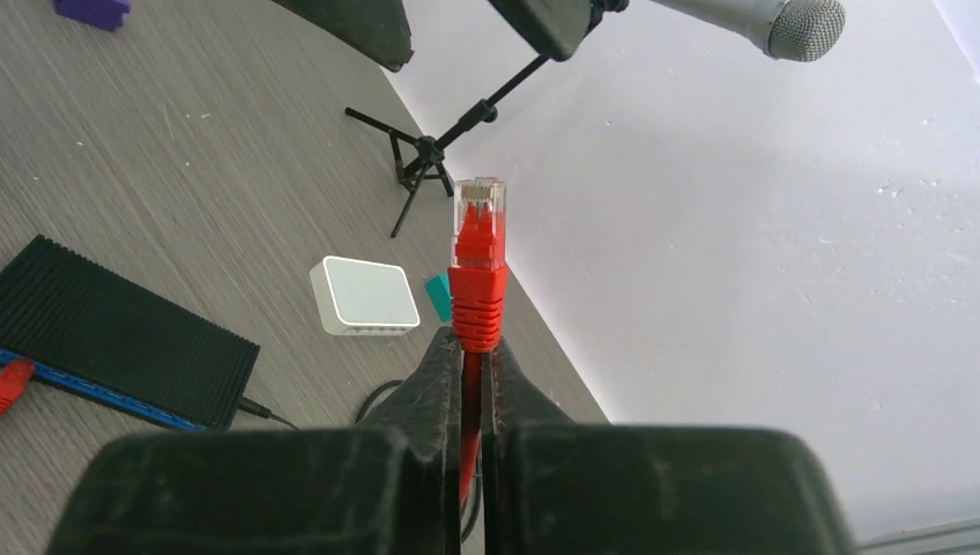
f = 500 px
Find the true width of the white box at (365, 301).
Around 7.2 centimetres

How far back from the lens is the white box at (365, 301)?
Around 45.9 centimetres

